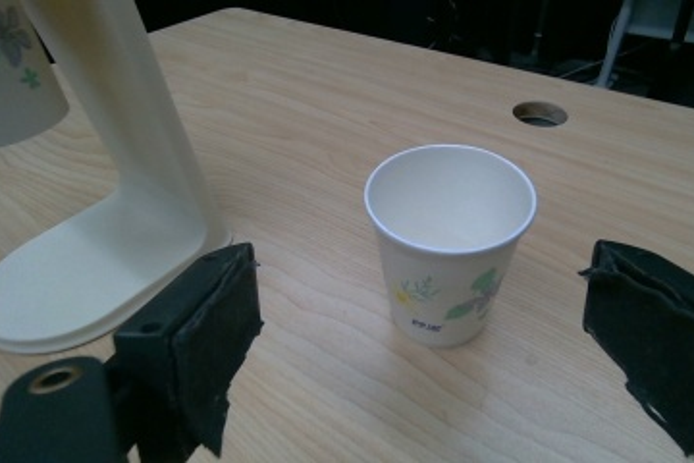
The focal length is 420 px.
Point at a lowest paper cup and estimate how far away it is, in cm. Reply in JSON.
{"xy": [452, 199], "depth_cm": 21.4}
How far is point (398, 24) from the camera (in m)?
1.658
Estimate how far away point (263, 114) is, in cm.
40.3
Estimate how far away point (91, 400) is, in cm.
5.4
